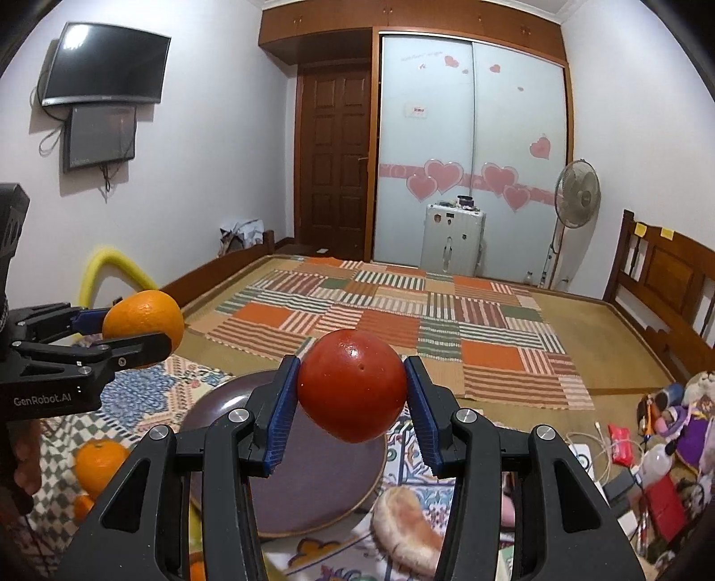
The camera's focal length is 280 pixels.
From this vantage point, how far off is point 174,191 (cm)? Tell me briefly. Point 174,191 sits 132.0 cm from the camera.
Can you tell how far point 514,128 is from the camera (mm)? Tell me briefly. Along the camera's viewing axis, point 514,128 is 1450 mm out.
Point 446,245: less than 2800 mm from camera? Yes.
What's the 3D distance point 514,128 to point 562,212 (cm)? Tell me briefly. Point 514,128 and point 562,212 are 78.2 cm apart.
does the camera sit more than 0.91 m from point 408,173 Yes.
